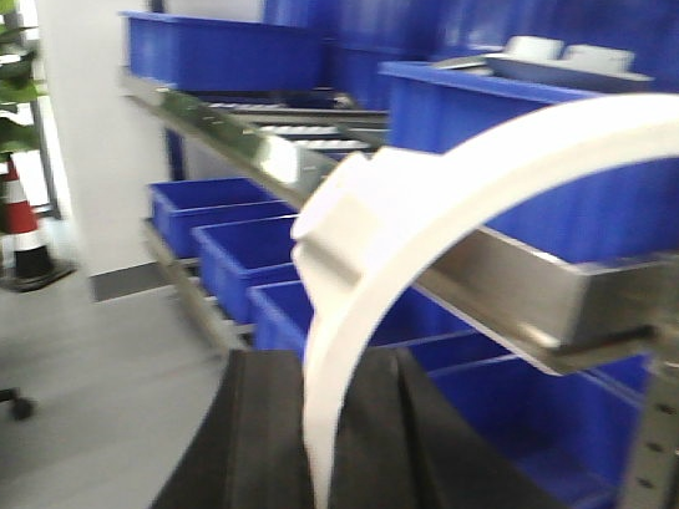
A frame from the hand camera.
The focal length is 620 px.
| the pipe at (517, 156) vs the spot at pixel (151, 10) closest | pipe at (517, 156) |
| the spot at pixel (109, 312) camera depth (centimetres) | 237.5 |
| distance from the spot at pixel (109, 312) to the spot at pixel (537, 289) (centimetres) | 205.6 |
| estimated 3D distance, the pipe at (517, 156) to the spot at pixel (660, 228) (centimetres) | 64.8 |
| the spot at pixel (280, 47) camera distance (centimetres) | 153.8 |
| camera depth of the spot at pixel (467, 111) (centimetres) | 71.1 |
| farther of the spot at pixel (180, 204) and the spot at pixel (660, 228) | spot at pixel (180, 204) |
